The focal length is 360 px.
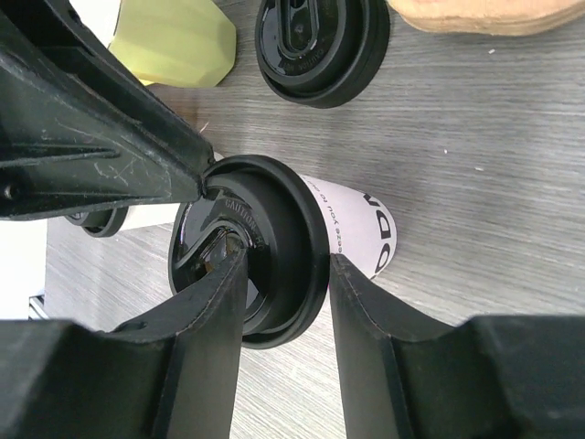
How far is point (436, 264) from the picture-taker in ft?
0.718

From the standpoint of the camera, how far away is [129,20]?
23.3cm

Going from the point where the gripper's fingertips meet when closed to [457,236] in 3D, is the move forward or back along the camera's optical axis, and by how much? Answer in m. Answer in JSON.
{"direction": "forward", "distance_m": 0.061}

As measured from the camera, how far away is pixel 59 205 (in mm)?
144

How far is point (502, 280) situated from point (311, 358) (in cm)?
15.2

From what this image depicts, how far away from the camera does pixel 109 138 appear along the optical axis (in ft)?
0.449

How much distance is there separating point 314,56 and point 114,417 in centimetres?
21.9

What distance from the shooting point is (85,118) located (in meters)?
0.131

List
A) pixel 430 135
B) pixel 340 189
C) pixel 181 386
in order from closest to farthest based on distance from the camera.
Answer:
pixel 181 386
pixel 340 189
pixel 430 135

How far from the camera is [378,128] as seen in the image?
239mm

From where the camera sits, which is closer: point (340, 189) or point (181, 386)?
point (181, 386)

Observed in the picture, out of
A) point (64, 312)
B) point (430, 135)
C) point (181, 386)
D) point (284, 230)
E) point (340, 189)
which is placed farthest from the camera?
point (64, 312)

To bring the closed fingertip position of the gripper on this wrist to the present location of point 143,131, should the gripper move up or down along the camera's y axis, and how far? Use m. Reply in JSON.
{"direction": "up", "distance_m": 0.053}

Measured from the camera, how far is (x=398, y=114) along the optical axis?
231mm

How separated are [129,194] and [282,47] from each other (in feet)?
0.468

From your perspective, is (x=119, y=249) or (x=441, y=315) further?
(x=119, y=249)

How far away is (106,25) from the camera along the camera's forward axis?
236 mm

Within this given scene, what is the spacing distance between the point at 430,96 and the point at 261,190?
5.37 inches

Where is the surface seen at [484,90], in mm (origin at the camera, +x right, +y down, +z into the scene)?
(107, -72, 199)

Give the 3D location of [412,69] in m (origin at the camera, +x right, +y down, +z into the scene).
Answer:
(0.075, -0.094, 0.224)

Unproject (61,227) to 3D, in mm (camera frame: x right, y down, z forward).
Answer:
(-394, 14, 602)

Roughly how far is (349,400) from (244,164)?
0.103 meters

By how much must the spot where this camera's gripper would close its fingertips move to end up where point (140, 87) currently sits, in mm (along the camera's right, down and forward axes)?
(-66, -77, 9)

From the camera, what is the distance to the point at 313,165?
0.897ft

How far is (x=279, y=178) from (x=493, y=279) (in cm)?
13.8

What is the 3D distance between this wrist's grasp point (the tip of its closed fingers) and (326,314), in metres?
0.135

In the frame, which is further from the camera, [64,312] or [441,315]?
[64,312]
